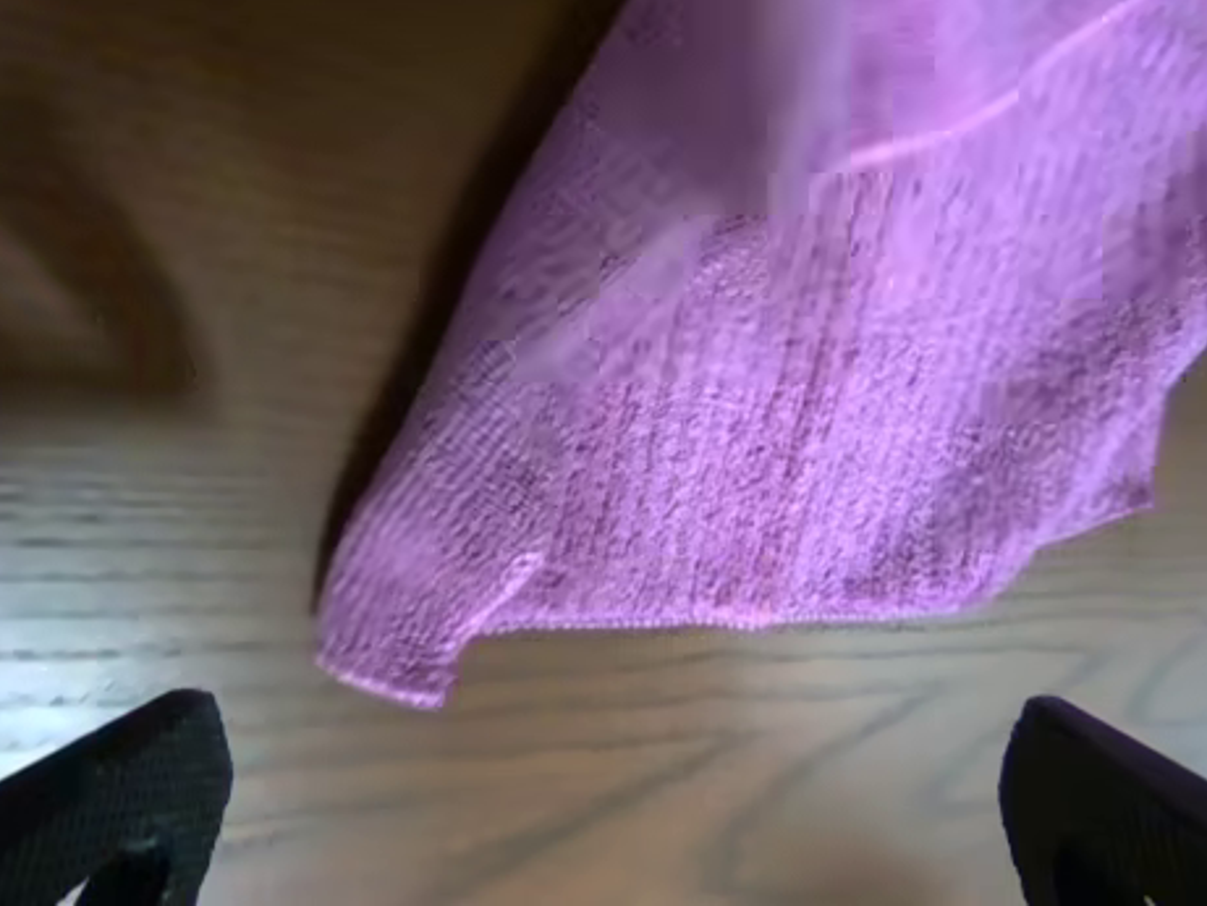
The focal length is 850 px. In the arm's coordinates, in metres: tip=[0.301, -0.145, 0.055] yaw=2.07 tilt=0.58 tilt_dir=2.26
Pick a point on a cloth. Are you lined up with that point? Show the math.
Cloth: at (917, 195)
Where the gripper would land: (424, 550)
Gap right in the picture ~ 0.114 m
Gap up in the picture ~ 0.051 m
Picture right, in the arm's axes = (cos(yaw), sin(yaw)) = (cos(2.07), sin(2.07)) = (-0.479, 0.878)
Picture up, in the arm's axes = (-sin(yaw), cos(yaw)) = (-0.878, -0.479)
Move = gap right * picture right + gap up * picture up = 0.114 * (-0.479, 0.878) + 0.051 * (-0.878, -0.479) = (-0.099, 0.076) m
Target = tip + move = (0.301, -0.145) + (-0.099, 0.076) = (0.202, -0.069) m
Distance to move = sqrt((-0.099)**2 + 0.076**2) = 0.125 m
Lined up (within 0.02 m)? 0.125 >= 0.02, so no
